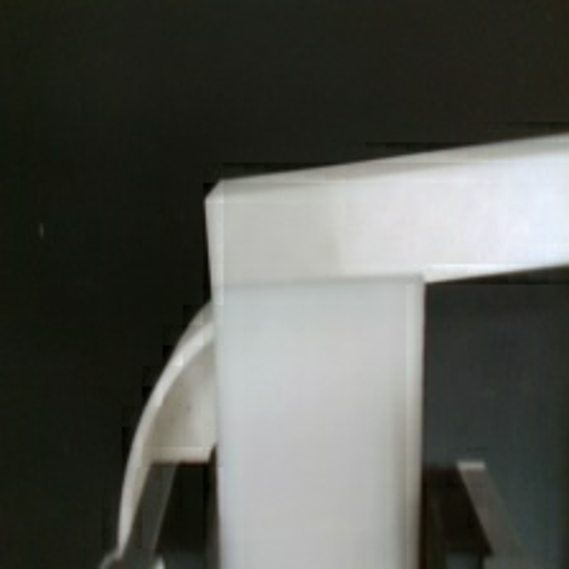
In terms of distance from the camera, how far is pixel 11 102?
148mm

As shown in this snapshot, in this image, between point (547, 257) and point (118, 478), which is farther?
point (118, 478)

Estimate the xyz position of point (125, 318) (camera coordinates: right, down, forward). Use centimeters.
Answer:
(-6.4, 0.9, 15.9)

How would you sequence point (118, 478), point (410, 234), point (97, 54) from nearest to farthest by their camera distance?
point (410, 234) < point (97, 54) < point (118, 478)

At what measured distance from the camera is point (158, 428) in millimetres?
140

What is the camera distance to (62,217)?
0.154 metres

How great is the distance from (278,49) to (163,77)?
0.139 feet

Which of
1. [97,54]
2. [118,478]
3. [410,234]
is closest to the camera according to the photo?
[410,234]

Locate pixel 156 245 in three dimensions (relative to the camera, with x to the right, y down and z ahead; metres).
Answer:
(-0.051, -0.008, 0.155)

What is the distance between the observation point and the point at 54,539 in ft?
0.563

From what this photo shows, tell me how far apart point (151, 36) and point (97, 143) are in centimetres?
3.0

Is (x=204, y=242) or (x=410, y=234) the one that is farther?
(x=204, y=242)

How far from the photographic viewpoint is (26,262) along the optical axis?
15.6 cm

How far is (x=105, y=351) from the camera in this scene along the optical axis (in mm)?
161

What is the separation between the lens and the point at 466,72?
149 mm

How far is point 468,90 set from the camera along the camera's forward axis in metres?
0.149

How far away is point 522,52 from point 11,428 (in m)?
0.216

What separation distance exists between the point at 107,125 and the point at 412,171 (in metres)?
0.109

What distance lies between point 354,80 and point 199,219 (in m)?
0.065

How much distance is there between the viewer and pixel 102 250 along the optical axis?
155 mm

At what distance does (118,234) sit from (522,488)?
0.578ft

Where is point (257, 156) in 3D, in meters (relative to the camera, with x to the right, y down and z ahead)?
(-0.012, -0.026, 0.152)

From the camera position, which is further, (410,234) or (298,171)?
(298,171)
